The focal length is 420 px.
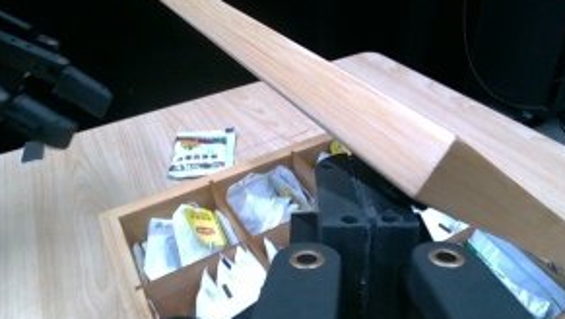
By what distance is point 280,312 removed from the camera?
0.193ft

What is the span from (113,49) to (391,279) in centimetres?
105.3

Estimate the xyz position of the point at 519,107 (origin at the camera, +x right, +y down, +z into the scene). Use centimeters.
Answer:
(97.2, -21.1, 165.4)

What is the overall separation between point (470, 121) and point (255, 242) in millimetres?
351

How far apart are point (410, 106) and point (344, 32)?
0.874m

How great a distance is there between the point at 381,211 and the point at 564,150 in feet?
1.484

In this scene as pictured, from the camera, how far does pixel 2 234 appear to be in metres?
0.399

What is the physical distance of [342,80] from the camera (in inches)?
3.42

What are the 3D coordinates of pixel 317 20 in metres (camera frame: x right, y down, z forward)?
(0.108, -0.420, 1.267)

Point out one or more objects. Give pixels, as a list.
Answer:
- slanted lid (340,109)

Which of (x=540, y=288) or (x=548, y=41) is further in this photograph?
(x=548, y=41)

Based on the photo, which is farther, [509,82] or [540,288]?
[509,82]

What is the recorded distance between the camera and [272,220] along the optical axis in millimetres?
286

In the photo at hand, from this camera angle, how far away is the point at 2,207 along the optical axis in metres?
0.432

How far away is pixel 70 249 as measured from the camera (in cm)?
37.7

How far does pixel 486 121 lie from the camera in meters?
0.493

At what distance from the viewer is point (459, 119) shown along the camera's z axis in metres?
0.500

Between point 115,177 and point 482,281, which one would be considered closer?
point 482,281
